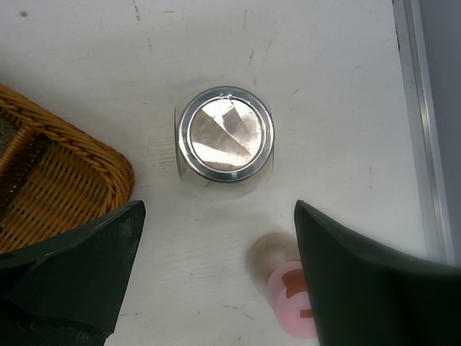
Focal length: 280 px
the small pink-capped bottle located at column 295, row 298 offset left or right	Right 2.1 inches.
